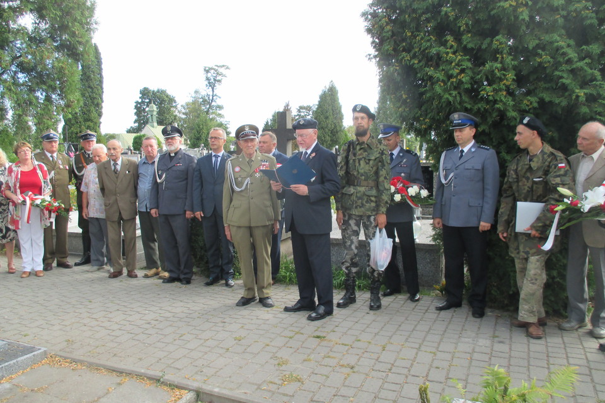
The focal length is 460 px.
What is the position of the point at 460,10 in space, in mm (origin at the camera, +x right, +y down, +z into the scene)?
(1588, -1921, 4676)

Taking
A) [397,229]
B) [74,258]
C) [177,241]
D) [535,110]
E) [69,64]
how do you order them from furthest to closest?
[69,64], [74,258], [177,241], [397,229], [535,110]

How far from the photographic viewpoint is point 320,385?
11.2 ft

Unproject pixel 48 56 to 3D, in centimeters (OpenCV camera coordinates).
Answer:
(-1190, -678, 2175)

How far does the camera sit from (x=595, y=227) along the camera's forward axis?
13.4 feet

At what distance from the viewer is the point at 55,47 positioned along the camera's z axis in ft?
74.9

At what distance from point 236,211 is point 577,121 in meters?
3.64

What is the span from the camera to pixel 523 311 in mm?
4254

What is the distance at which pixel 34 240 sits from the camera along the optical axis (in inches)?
283

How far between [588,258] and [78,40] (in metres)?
25.0

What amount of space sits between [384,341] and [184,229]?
11.4 feet

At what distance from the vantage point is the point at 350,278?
5.37m

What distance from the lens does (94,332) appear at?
467 centimetres

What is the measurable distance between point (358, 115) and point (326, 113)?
2496 inches

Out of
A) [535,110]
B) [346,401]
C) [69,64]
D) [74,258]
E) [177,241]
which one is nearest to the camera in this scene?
[346,401]

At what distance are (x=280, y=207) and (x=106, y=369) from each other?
2598mm

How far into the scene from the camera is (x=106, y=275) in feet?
23.4

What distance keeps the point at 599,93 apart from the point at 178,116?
75523 millimetres

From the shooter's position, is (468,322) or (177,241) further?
(177,241)

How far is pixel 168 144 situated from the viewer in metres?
6.53

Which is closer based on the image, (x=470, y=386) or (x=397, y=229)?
(x=470, y=386)

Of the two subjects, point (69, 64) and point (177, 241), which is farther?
point (69, 64)

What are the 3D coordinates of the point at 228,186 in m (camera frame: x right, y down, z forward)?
(-0.87, -0.17, 5.48)
